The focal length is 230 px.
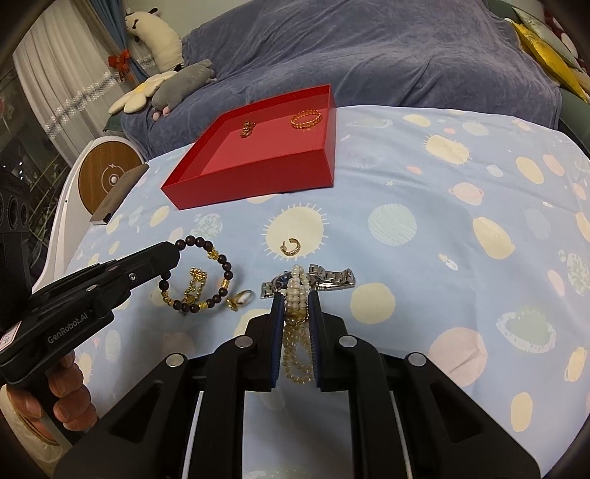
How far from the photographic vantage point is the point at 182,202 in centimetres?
30.1

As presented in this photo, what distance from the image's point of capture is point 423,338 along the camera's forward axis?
13.0 centimetres

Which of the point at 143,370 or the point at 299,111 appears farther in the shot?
the point at 299,111

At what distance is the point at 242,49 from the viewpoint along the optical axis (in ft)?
3.19

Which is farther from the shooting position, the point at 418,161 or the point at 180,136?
the point at 180,136

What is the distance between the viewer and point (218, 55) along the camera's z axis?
1.06m

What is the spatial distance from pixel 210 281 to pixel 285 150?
0.22m

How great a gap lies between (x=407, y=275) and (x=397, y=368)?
11.2cm

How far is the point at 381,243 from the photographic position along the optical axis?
0.615ft

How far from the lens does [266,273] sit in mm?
204

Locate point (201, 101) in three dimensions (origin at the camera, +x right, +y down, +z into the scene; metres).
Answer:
(-0.435, -0.637, 0.847)

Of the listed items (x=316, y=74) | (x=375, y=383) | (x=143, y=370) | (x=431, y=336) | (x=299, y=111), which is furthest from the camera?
(x=316, y=74)

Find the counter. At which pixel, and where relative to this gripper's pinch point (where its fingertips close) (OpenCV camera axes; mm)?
[424, 176], offset (141, -106, 85)

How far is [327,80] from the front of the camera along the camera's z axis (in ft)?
2.14

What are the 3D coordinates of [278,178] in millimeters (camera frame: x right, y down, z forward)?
(-18, -67, 244)

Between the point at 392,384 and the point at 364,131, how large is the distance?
31.7 cm

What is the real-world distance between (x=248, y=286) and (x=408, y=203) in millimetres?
173

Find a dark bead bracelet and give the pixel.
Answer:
[198,274]

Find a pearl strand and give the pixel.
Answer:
(298, 292)

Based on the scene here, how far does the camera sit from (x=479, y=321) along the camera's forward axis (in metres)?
0.12
